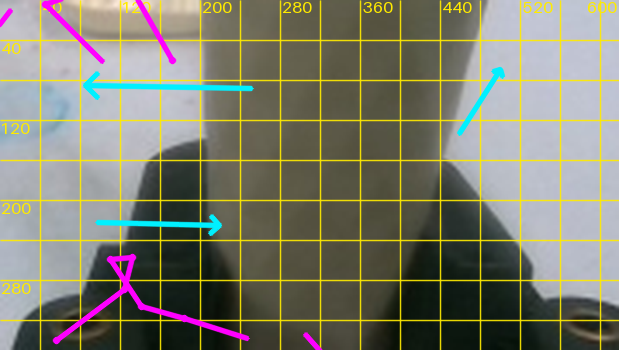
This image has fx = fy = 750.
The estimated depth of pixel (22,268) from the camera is 11.8 inches.
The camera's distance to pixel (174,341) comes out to 3.0 inches.
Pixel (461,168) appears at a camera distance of 14.0 inches.
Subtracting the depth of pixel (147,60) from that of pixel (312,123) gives -13.0 inches.
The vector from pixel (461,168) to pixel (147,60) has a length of 6.8 inches.
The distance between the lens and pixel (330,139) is 2.7 inches.
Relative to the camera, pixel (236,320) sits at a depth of 3.4 inches.
